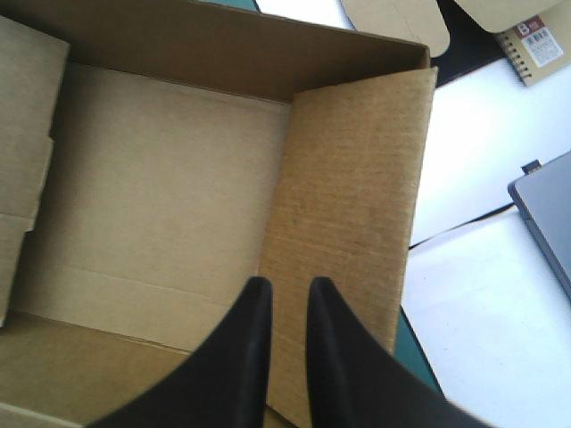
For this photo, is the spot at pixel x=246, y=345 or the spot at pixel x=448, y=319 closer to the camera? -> spot at pixel x=246, y=345
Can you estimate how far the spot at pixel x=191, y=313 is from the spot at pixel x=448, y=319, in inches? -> 7.7
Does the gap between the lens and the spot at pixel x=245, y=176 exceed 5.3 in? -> yes
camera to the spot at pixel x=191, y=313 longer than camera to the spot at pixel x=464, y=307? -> no
